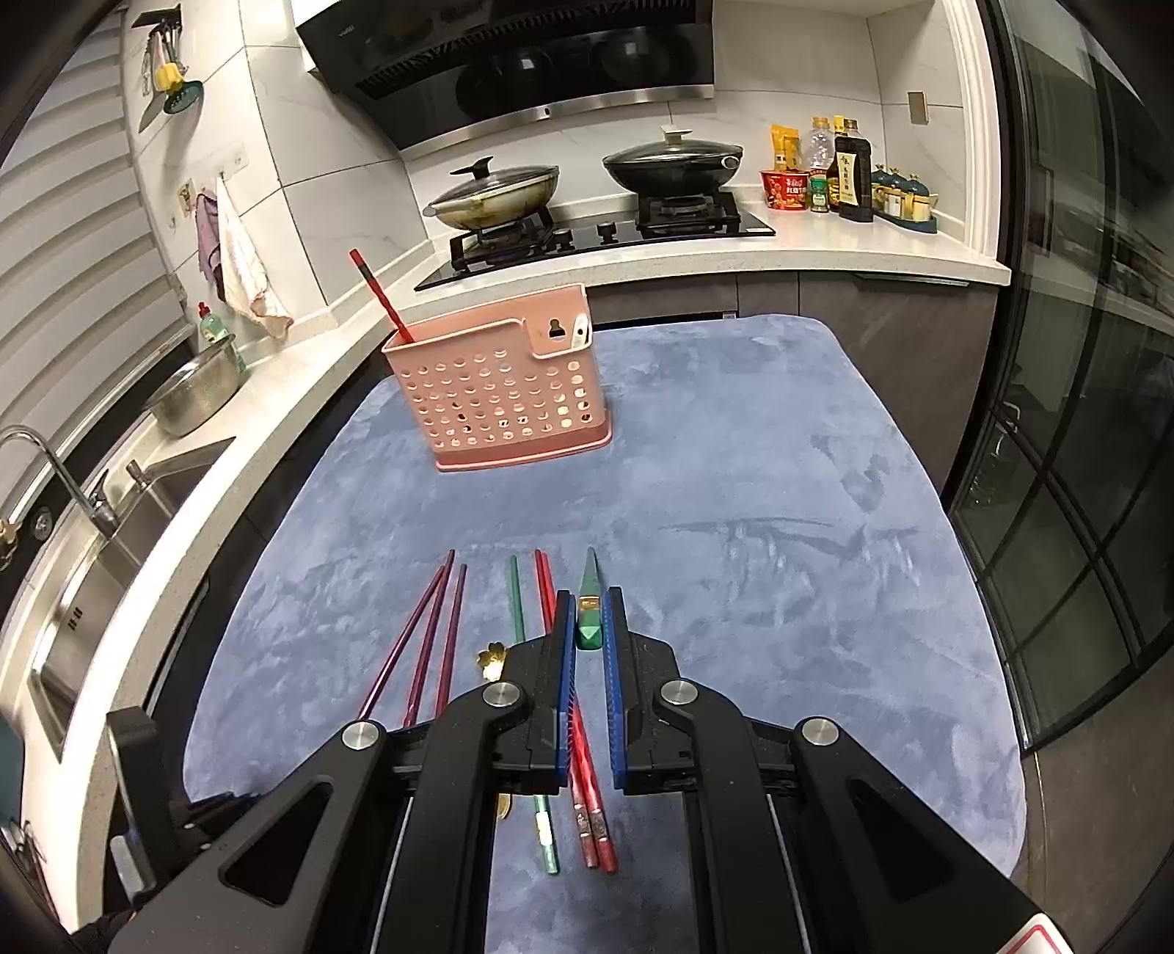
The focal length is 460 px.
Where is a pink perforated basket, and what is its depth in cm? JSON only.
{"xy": [507, 396], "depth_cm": 39.6}
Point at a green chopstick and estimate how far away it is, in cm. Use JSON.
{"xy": [588, 624], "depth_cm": 11.6}
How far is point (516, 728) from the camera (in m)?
0.070
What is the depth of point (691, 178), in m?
0.761
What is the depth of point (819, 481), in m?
0.353
